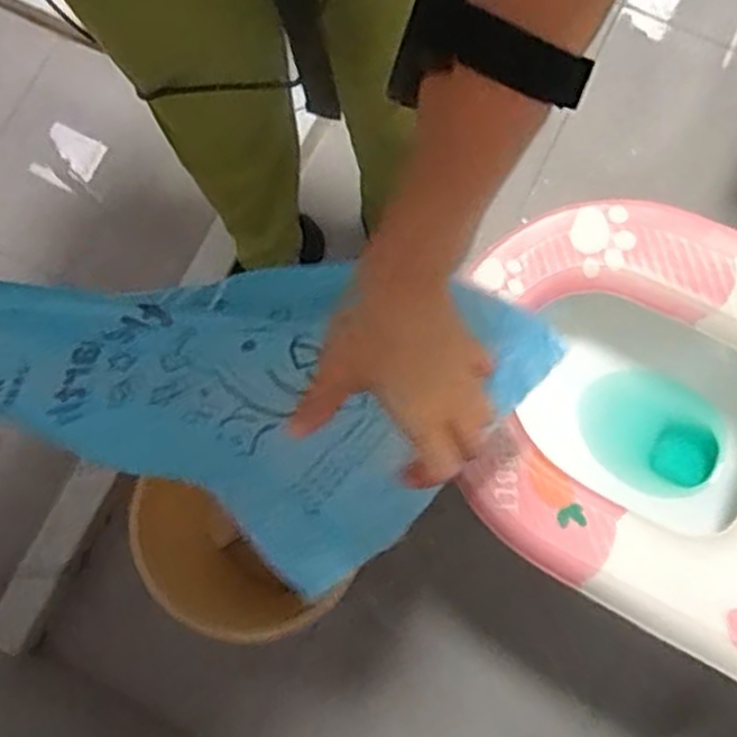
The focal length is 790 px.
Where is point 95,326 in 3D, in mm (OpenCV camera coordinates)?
(-160, -25, 472)

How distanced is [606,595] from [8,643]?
80.5cm

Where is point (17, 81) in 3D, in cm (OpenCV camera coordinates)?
(-59.5, -48.9, 136.0)

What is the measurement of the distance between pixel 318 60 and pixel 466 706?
868 millimetres

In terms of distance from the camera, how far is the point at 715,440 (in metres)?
0.887

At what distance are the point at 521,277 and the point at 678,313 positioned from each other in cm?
16.7

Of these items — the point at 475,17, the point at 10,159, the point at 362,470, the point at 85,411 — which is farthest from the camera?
the point at 10,159

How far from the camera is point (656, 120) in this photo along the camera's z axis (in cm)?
120.2

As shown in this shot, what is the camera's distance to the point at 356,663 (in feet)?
3.630

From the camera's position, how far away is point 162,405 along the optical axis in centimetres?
56.8

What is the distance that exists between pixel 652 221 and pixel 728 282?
0.094 meters

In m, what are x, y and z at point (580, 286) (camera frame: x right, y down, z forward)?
(0.213, -0.083, 0.778)

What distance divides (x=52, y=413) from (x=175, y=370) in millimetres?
82

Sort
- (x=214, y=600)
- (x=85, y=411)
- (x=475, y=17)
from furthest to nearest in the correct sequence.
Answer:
(x=214, y=600), (x=85, y=411), (x=475, y=17)

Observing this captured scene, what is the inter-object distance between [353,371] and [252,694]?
83.9 centimetres

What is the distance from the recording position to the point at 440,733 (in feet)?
3.518

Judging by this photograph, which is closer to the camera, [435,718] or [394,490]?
[394,490]

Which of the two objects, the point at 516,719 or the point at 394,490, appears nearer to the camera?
the point at 394,490

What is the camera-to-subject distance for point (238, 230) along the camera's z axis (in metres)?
1.032

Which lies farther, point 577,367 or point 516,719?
point 516,719

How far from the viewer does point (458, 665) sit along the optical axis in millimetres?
1095

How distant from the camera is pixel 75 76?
1394mm

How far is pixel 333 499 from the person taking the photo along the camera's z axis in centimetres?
59.8
